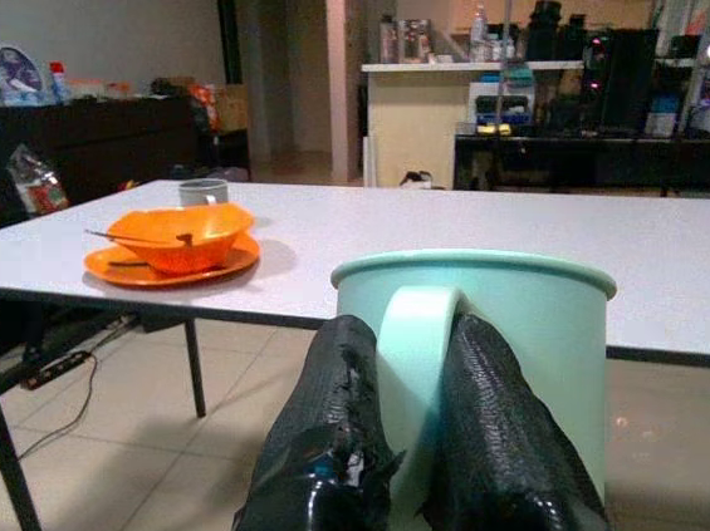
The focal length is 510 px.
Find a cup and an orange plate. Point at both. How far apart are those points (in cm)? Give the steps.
Cup: pixel (202, 191), depth ≈ 79.1 cm
Orange plate: pixel (244, 251), depth ≈ 67.9 cm
Gap across the image ≈ 13.7 cm
Depth gap = 79.1 − 67.9 = 11.2 cm
Total distance = √(gap across the image² + depth gap²) = √(13.7² + 11.2²) = 17.7 cm
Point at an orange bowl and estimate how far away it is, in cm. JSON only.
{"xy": [207, 251], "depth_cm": 60.6}
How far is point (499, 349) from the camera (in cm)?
7.7
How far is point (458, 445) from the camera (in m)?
0.067
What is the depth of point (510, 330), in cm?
10.6
